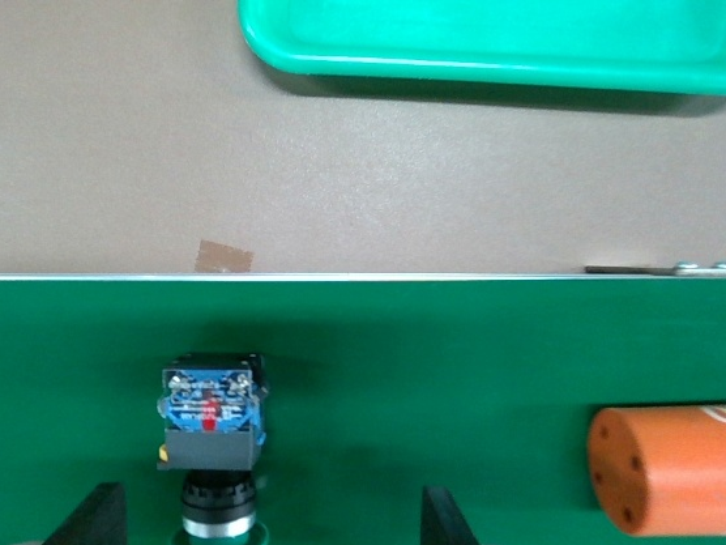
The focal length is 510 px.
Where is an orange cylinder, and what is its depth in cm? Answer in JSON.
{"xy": [657, 458], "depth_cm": 16.9}
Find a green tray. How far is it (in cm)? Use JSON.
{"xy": [611, 45], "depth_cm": 24.3}
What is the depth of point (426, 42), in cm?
24.8
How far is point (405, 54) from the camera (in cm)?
23.2
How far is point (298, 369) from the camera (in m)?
0.203
